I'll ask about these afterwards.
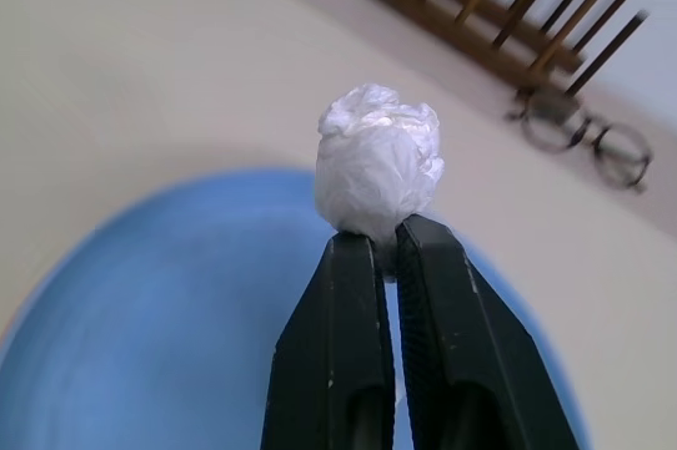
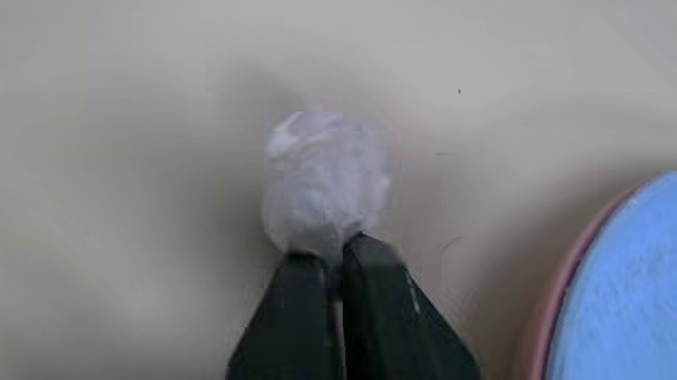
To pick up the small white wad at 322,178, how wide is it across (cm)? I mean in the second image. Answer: 2.5 centimeters
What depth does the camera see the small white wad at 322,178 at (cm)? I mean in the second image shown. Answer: 8.9 centimeters
